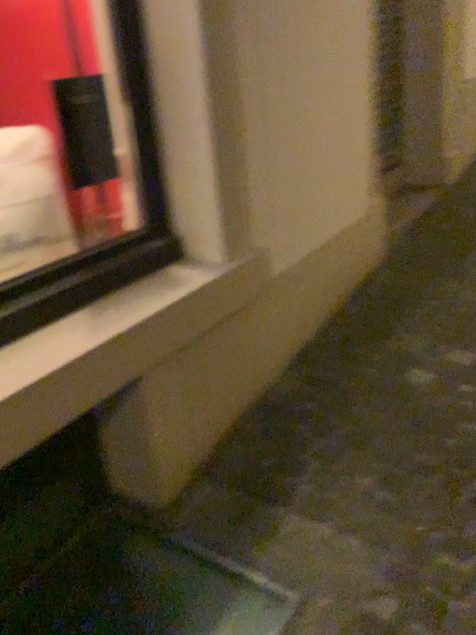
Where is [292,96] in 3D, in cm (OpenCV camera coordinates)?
(20, -83, 226)

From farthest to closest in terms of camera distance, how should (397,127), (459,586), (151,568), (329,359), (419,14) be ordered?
(397,127), (419,14), (329,359), (151,568), (459,586)

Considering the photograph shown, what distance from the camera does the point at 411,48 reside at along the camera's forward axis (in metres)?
3.76

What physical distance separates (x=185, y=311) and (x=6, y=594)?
88cm

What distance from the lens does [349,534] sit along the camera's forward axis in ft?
5.48

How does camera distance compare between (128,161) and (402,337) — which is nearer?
(128,161)

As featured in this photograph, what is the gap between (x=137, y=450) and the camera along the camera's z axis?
1.77 m

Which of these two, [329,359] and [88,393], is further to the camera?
[329,359]

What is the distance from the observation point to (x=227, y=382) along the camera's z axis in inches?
85.0

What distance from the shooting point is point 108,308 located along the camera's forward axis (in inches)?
64.7

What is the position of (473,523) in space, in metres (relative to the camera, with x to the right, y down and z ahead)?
(0.63, 0.55, 1.66)

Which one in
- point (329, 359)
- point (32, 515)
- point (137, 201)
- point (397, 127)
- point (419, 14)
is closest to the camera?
point (32, 515)

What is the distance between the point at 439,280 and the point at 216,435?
1434mm

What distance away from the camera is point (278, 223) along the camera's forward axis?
232 cm

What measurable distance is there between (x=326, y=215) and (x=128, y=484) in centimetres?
150

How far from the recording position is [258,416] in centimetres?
215

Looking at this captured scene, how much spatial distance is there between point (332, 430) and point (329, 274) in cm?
97

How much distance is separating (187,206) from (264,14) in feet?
2.41

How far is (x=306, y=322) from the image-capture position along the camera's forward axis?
8.61ft

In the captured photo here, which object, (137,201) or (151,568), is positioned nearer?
(151,568)

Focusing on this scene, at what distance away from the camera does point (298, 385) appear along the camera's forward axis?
228 cm

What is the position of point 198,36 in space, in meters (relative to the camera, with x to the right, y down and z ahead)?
(-0.11, -0.80, 1.71)

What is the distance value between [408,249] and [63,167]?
1.95 meters
